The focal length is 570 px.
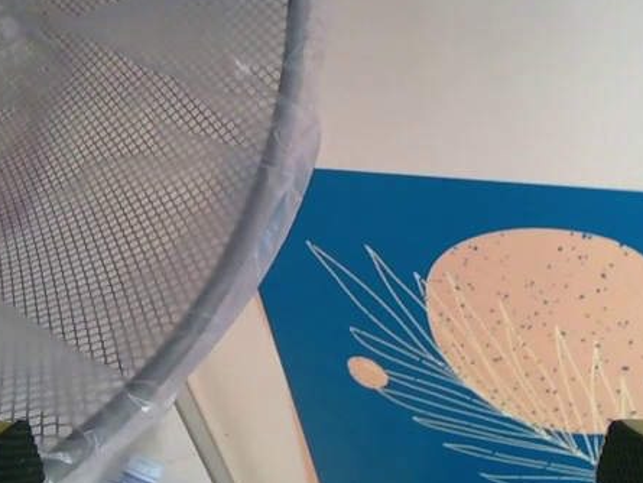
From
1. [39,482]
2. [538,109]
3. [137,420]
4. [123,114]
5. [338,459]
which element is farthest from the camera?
[338,459]

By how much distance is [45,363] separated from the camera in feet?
0.513

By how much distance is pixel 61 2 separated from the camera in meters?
0.209

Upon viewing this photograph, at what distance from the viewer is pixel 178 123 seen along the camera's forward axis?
0.658ft

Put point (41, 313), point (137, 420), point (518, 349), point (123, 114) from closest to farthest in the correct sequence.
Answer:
1. point (137, 420)
2. point (41, 313)
3. point (123, 114)
4. point (518, 349)

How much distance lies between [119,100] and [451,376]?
0.313 m

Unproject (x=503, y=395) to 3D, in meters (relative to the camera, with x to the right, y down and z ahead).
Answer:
(0.130, 0.110, 0.409)

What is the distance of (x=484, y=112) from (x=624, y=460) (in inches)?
9.07

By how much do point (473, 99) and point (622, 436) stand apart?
0.751 ft

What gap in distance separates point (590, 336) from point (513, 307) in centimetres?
4.6

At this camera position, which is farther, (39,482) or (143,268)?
(143,268)

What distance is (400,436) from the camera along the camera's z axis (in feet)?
1.624

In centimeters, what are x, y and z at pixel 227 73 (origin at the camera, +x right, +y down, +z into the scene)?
(-3.3, -5.9, 19.8)

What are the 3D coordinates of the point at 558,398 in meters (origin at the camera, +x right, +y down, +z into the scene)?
(0.159, 0.106, 0.386)

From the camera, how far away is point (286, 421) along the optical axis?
572mm

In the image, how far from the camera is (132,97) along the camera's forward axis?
20.7 centimetres

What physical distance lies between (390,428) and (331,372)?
0.074m

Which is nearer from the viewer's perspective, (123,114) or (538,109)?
(123,114)

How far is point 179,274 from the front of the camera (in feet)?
0.576

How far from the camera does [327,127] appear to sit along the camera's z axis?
1.120 feet

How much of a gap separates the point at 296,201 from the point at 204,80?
0.178 ft

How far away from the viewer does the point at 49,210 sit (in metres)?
0.204

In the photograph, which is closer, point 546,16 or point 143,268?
point 143,268
